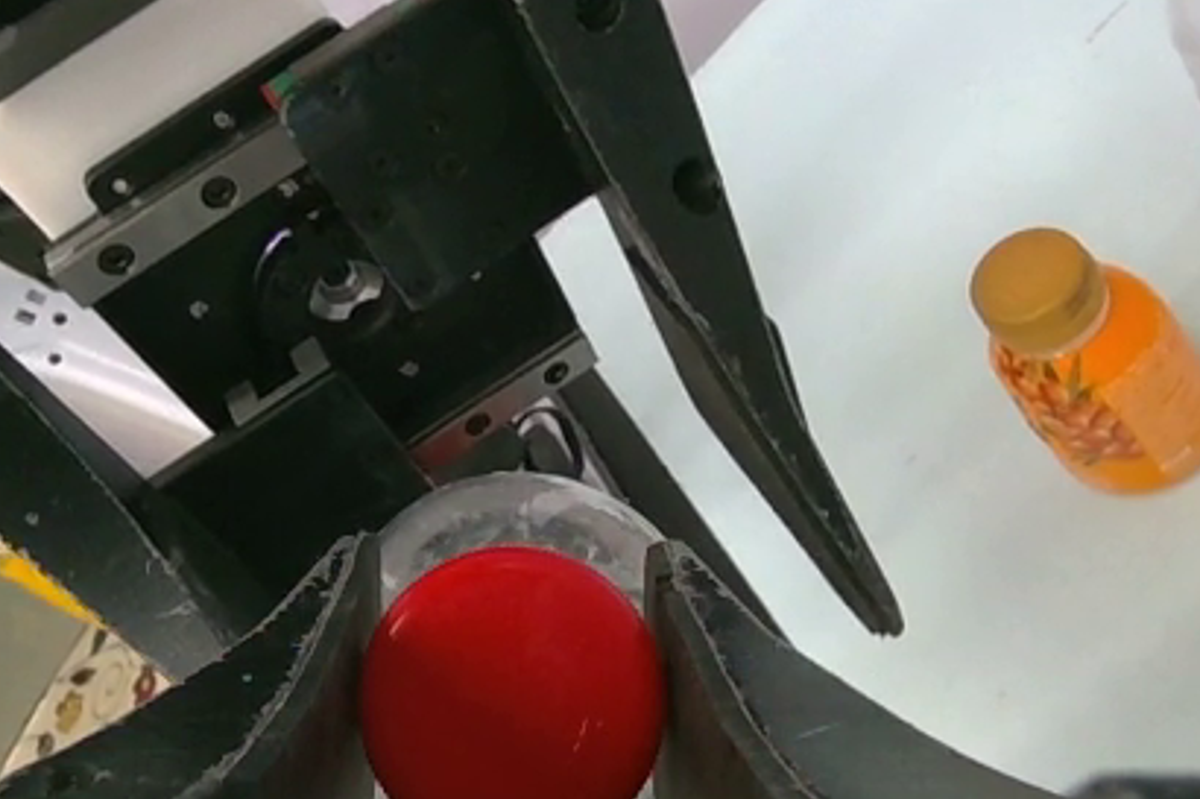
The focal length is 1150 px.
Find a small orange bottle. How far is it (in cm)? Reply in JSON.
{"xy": [1104, 373], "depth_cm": 38.8}
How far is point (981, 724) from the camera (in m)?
0.45
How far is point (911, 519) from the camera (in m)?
0.51
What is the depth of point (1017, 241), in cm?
39.3
